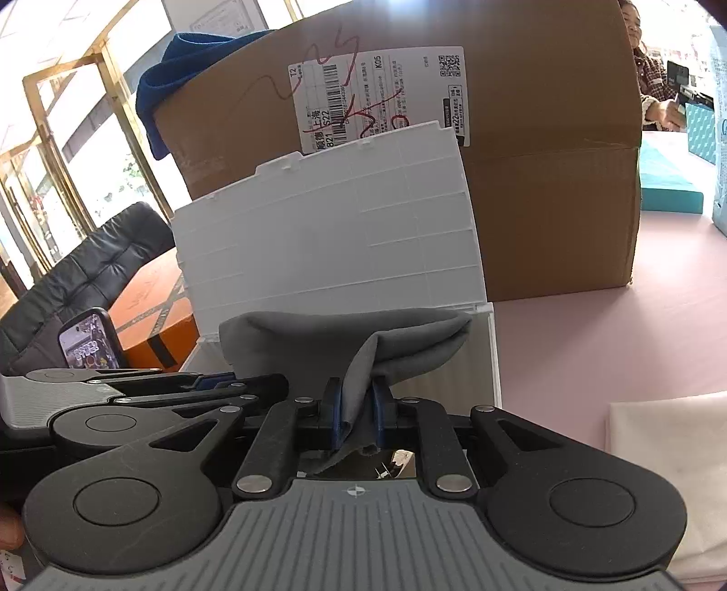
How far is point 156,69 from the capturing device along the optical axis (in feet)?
0.709

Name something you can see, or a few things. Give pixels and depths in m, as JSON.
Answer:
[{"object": "tufted black sofa", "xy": [87, 268], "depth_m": 1.442}]

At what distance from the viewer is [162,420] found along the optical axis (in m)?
0.095

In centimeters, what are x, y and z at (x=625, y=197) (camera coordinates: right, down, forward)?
(22.4, -8.8, 20.2)

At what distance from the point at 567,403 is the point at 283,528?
0.232 metres

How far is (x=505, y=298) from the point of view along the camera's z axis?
0.308m

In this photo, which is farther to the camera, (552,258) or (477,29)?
(552,258)

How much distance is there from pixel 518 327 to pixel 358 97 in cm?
23.4

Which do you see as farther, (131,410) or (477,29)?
(477,29)

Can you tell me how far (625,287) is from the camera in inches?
10.14

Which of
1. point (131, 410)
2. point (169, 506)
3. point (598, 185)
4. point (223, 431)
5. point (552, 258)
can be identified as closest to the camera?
point (169, 506)

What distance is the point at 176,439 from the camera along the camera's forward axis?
70 mm

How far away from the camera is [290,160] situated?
0.189 metres

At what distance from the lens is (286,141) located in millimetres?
252

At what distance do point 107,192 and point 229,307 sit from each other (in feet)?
12.331

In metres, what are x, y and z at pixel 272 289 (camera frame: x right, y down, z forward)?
(-0.052, -0.010, 0.217)

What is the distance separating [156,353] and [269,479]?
26.1 centimetres

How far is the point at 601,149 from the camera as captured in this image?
186 millimetres
